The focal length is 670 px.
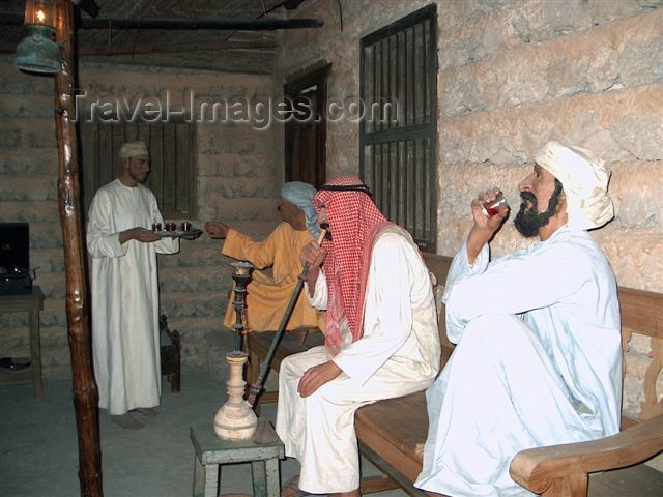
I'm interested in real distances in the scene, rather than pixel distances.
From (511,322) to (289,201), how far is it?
263 cm

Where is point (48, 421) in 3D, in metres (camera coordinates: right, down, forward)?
(-2.07, 1.27, 4.85)

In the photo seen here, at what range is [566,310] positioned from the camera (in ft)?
7.93

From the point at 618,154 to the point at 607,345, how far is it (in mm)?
841

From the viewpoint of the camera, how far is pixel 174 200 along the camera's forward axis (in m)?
6.70

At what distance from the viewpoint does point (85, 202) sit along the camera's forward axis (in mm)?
6348

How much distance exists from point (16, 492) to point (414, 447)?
92.2 inches

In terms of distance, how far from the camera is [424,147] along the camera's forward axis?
4.18m

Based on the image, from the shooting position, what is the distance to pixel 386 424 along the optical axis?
2.85 metres

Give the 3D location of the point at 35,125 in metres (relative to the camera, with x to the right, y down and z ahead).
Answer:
(-2.69, -1.12, 6.06)

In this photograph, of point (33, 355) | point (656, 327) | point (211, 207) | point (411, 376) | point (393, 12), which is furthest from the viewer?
point (211, 207)

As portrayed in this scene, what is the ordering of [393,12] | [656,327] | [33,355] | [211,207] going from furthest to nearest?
[211,207]
[33,355]
[393,12]
[656,327]

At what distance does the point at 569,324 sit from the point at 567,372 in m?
0.19

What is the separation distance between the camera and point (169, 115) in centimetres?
653

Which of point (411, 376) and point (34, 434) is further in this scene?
point (34, 434)

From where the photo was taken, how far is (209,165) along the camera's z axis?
21.9 ft

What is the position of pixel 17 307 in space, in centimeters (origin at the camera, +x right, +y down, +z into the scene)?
(-251, 47, 530)

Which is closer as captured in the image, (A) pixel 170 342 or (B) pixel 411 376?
(B) pixel 411 376

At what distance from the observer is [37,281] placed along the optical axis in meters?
6.12

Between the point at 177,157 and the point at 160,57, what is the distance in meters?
0.97

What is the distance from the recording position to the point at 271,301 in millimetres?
5043

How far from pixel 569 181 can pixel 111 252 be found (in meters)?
3.35

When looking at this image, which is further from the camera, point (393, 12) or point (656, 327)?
point (393, 12)
